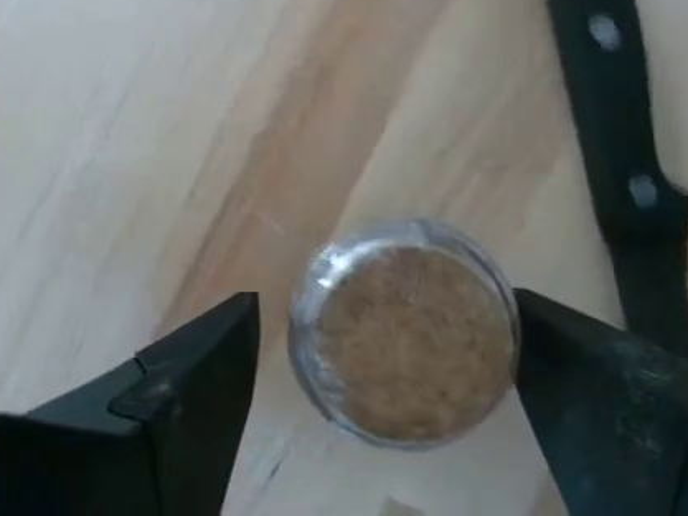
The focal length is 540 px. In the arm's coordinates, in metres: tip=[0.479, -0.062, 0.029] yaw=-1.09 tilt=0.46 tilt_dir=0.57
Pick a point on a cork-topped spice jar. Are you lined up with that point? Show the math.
Cork-topped spice jar: pixel (401, 312)
Spot straight below the gripper: (376, 316)
Error right in the picture ≈ 0.002 m
Error up in the picture ≈ 0.002 m
Picture right, in the arm's axes = (cos(yaw), sin(yaw)) = (cos(-1.09), sin(-1.09)) = (0.462, -0.887)
Picture up, in the arm's axes = (-sin(yaw), cos(yaw)) = (0.887, 0.462)
Move = error right × picture right + error up × picture up = 0.002 × (0.462, -0.887) + 0.002 × (0.887, 0.462) = (0.003, -0.001) m
Target = tip + move = (0.479, -0.062) + (0.003, -0.001) = (0.482, -0.063) m
Distance to move = √(0.003² + (-0.001)²) = 0.003 m
Lined up (within 0.02 m)? 0.003 < 0.02, so yes
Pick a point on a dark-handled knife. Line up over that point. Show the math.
Dark-handled knife: pixel (644, 208)
Spot straight below the gripper: (376, 316)
Error right in the picture ≈ 0.064 m
Error up in the picture ≈ 0.024 m
Picture right, in the arm's axes = (cos(yaw), sin(yaw)) = (cos(-1.09), sin(-1.09)) = (0.462, -0.887)
Picture up, in the arm's axes = (-sin(yaw), cos(yaw)) = (0.887, 0.462)
Move = error right × picture right + error up × picture up = 0.064 × (0.462, -0.887) + 0.024 × (0.887, 0.462) = (0.051, -0.046) m
Target = tip + move = (0.479, -0.062) + (0.051, -0.046) = (0.530, -0.108) m
Distance to move = √(0.051² + (-0.046)²) = 0.069 m
Lined up before the move (within 0.02 m)? 0.069 ≥ 0.02, so no
